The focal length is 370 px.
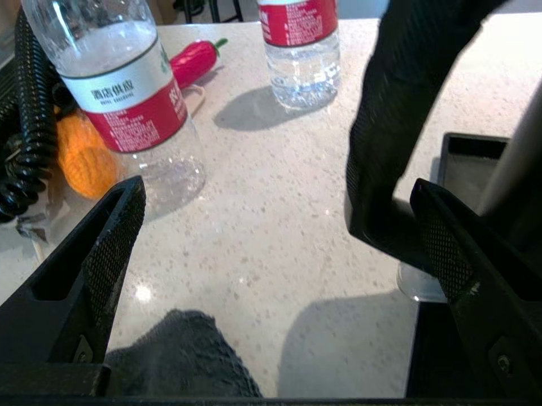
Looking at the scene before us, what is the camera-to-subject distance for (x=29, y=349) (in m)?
0.062

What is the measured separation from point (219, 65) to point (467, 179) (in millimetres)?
294

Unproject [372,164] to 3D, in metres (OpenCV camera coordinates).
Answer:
(0.034, -0.013, 0.126)

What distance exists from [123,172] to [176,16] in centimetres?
268.1

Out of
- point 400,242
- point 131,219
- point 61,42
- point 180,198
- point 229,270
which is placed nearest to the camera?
point 131,219

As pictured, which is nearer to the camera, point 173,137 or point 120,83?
point 120,83

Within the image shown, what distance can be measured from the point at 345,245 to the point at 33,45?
31.8 centimetres

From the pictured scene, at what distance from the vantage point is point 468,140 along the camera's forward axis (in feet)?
0.880

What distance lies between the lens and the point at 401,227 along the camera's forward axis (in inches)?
5.86

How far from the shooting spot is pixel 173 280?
0.238 m

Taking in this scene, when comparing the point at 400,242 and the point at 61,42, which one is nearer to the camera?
the point at 400,242

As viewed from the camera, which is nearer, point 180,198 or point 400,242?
point 400,242

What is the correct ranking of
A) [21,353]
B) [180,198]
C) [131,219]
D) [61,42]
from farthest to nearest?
[180,198], [61,42], [131,219], [21,353]

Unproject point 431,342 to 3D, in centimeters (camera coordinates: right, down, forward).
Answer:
(7.8, 6.9, 18.3)

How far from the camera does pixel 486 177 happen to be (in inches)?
10.09

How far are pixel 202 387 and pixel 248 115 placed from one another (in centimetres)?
24.9

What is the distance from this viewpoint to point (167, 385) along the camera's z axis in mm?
173

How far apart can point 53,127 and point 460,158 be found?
0.313 metres

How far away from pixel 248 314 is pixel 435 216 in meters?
0.137

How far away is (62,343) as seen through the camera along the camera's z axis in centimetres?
6.6

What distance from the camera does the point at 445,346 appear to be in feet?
0.593

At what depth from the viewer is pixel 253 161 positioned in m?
0.306

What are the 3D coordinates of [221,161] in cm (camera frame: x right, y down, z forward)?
(-4.3, -3.5, 31.1)
